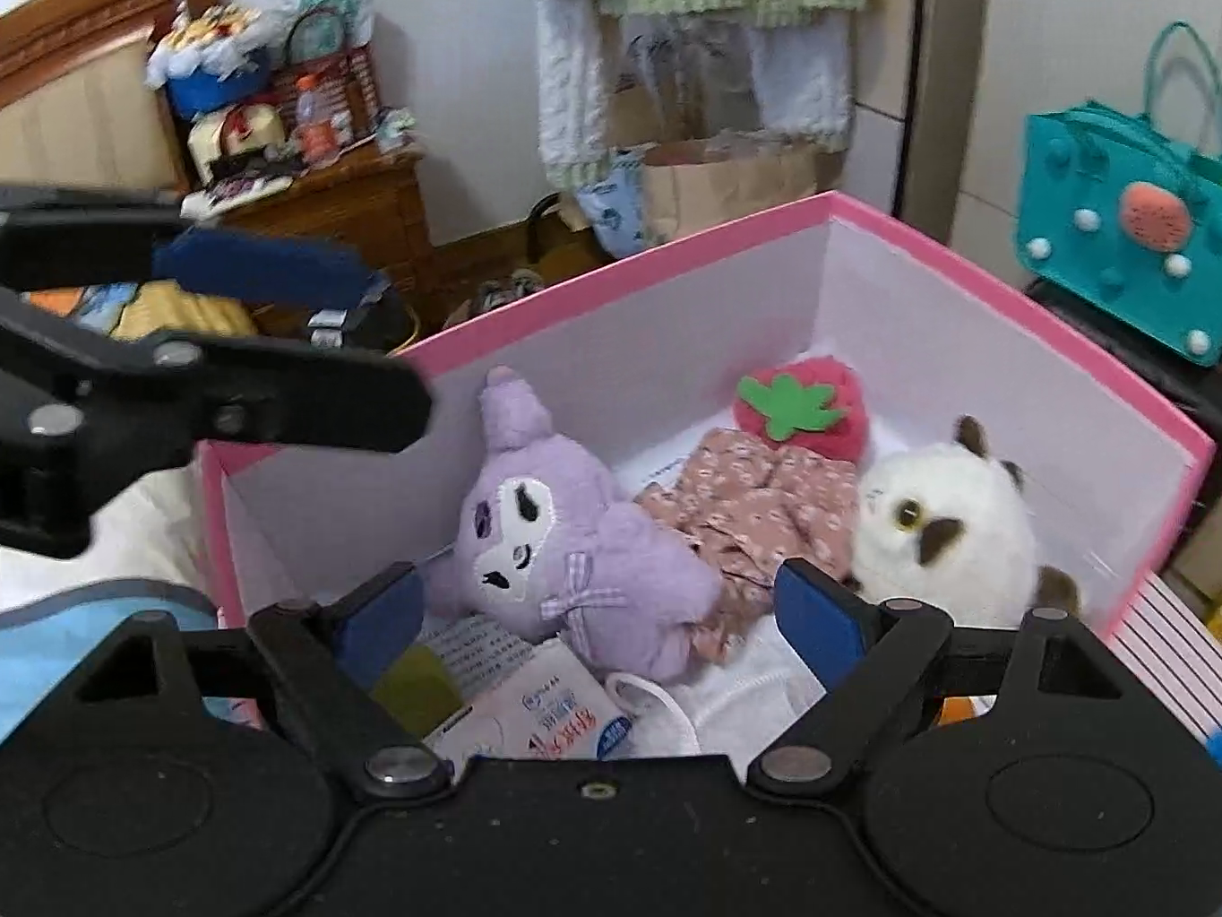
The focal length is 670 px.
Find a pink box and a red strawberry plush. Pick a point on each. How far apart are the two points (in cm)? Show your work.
Pink box: pixel (623, 266), depth ≈ 24.7 cm
Red strawberry plush: pixel (802, 405), depth ≈ 29.2 cm
Gap in the image plane ≈ 9.7 cm
Depth gap = 29.2 - 24.7 = 4.5 cm
Straight-line distance = √(gap in the image plane² + depth gap²) = √(9.7² + 4.5²) = 10.7 cm
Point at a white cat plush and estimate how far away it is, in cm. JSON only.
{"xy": [945, 526], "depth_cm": 20.5}
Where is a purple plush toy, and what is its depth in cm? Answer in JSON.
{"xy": [569, 544], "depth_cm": 22.7}
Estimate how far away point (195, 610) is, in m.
0.586
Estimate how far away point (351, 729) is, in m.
0.062
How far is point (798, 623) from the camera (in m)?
0.122
